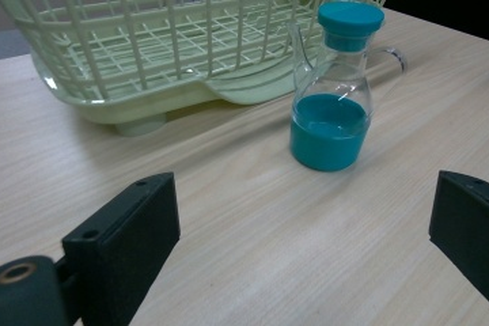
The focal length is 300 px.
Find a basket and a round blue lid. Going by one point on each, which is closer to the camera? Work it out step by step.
Basket: pixel (137, 57), depth: about 22.0 cm
Round blue lid: pixel (349, 21), depth: about 17.9 cm
Comparison: 17.9 < 22.0
Closer: round blue lid
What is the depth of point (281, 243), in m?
0.20
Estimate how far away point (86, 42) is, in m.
0.19
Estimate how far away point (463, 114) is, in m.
0.33
